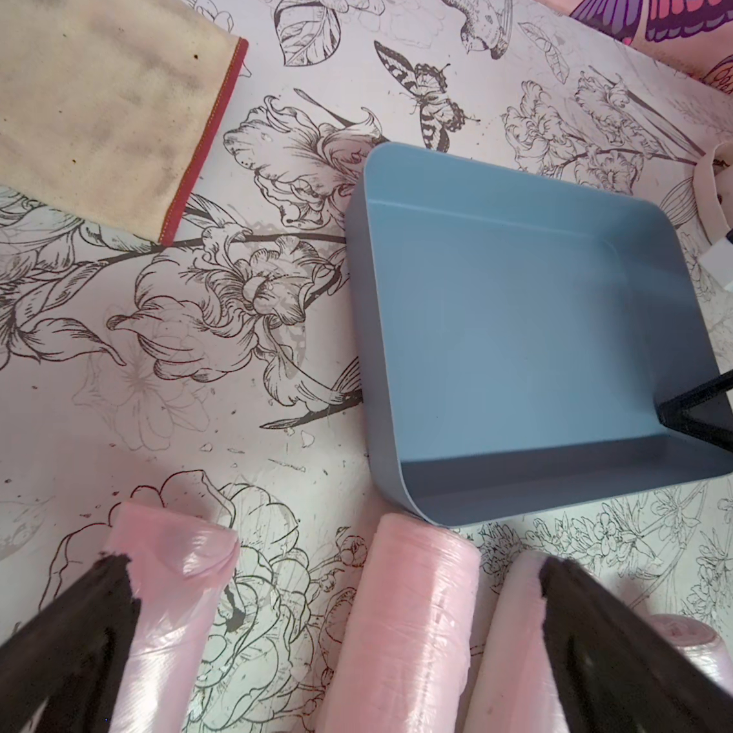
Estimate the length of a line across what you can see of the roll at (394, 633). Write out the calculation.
True span ≈ 4.9 cm
Endpoints: (348, 620), (469, 656)
Span in pixels = √((469 - 348)² + (656 - 620)²) = 126 px
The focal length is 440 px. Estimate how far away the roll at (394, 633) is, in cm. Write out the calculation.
Distance from the camera = focal length · true span / span in pixels = 440 · 4.9 / 126 = 17.1 cm
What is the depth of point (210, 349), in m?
0.207
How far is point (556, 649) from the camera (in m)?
0.090
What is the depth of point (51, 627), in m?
0.073
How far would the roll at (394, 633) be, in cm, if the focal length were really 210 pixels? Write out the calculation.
Distance from the camera = focal length · true span / span in pixels = 210 · 4.9 / 126 = 8.2 cm
